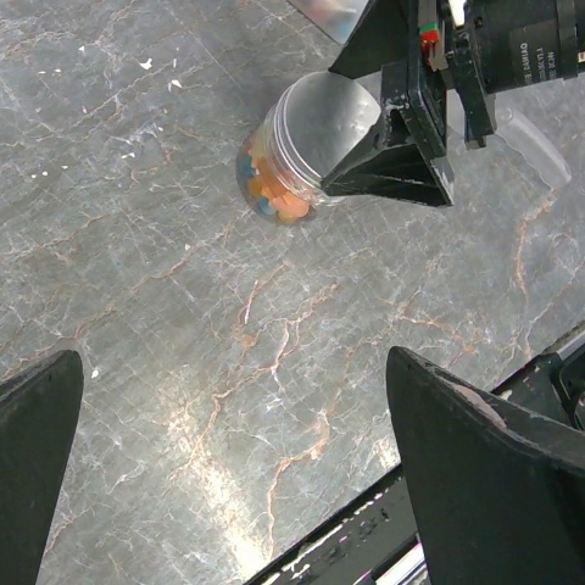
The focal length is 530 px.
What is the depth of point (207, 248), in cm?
37.2
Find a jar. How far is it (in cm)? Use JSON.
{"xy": [326, 112], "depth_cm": 34.4}
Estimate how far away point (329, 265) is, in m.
0.412
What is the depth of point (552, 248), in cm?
52.8
